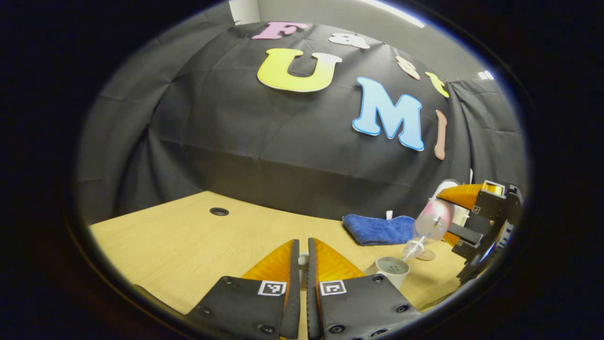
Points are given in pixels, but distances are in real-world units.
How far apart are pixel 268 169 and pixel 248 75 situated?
46.6 centimetres

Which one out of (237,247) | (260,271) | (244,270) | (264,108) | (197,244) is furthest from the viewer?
(264,108)

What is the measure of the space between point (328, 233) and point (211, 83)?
820 millimetres

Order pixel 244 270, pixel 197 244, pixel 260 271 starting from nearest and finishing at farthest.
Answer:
1. pixel 260 271
2. pixel 244 270
3. pixel 197 244

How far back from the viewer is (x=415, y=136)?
1.766 feet

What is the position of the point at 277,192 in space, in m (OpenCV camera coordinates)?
(-0.087, 0.069, 0.533)

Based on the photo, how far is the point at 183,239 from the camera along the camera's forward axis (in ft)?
0.667

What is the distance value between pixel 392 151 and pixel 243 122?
1.974 ft

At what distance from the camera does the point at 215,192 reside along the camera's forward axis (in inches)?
21.07

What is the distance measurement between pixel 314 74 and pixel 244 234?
2.249ft

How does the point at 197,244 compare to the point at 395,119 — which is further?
the point at 395,119

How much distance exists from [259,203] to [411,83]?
3.492ft

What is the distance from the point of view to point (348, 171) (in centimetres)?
53.6

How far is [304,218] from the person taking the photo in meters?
0.517

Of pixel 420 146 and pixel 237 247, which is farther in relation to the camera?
pixel 420 146

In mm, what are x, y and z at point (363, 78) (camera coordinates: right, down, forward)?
(284, -507, 519)

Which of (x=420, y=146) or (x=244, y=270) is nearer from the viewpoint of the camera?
(x=244, y=270)

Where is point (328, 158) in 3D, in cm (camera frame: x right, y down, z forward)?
(9.5, -6.7, 52.9)

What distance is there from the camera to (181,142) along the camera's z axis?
474 mm

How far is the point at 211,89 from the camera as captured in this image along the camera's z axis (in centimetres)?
46.0

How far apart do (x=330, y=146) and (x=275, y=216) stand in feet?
1.103

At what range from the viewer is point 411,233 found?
15.92 inches

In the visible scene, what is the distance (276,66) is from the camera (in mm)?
477
